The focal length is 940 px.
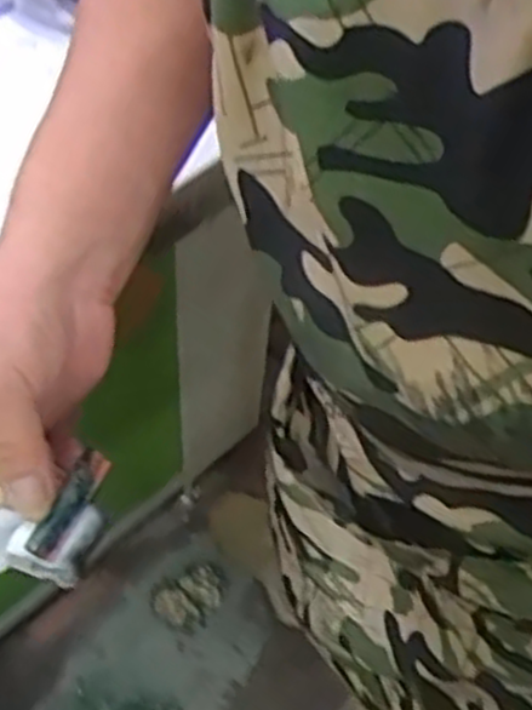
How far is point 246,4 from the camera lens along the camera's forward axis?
336mm

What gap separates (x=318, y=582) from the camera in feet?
2.550

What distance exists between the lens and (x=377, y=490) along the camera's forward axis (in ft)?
1.650

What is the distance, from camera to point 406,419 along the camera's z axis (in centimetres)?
33.9

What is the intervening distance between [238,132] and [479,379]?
130 mm

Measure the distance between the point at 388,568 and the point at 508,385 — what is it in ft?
1.465

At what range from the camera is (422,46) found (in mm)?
252

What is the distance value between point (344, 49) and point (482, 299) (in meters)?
0.084

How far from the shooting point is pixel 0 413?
402 mm

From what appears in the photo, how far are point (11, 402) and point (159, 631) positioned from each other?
42.16 inches

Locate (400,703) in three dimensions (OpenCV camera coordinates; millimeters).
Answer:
(116, 302, 792)

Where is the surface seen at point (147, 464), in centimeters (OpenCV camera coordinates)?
(-15.5, 14.5, 121.5)

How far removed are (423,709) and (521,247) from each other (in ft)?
1.857

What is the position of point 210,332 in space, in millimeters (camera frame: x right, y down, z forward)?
(-65, -24, 1103)

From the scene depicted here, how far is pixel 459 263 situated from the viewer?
28.7cm

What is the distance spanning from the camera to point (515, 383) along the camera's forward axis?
30.1cm

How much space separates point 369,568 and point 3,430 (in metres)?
0.408

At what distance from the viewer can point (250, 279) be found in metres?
1.110
